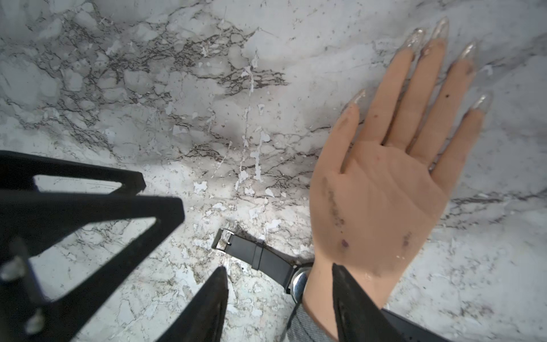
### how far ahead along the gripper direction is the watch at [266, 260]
2.4 inches

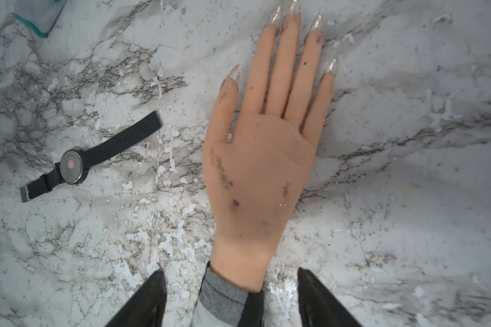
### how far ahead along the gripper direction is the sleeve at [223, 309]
0.8 inches

